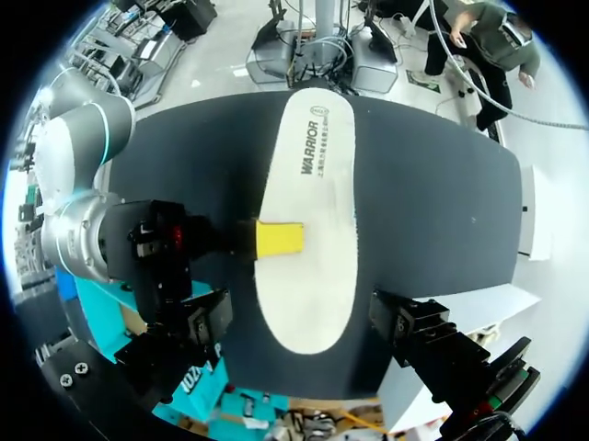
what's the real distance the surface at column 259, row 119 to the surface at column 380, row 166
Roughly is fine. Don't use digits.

nine inches

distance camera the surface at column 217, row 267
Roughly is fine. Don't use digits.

thirteen inches

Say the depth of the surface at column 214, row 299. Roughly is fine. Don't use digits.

three inches

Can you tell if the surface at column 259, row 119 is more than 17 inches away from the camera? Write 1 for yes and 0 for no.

0

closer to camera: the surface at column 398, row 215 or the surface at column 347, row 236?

the surface at column 347, row 236

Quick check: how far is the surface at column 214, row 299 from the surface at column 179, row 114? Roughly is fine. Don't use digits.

seventeen inches

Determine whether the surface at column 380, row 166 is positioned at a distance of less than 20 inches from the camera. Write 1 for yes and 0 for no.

1

